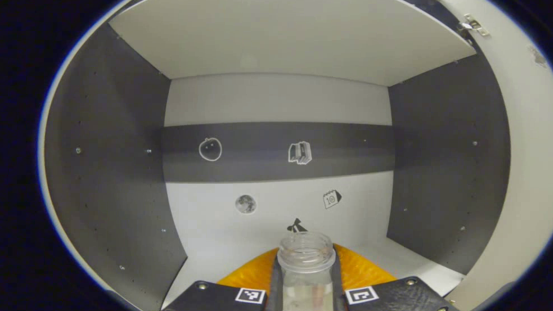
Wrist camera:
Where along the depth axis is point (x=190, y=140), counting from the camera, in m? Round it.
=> Its depth is about 0.32 meters.
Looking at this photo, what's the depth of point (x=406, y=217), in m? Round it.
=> It's 0.30 meters away.
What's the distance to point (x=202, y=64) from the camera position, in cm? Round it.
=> Its depth is about 27 centimeters.
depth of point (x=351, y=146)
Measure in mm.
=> Roughly 343 millimeters.
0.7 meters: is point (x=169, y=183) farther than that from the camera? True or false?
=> false
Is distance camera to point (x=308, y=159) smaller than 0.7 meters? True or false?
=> true
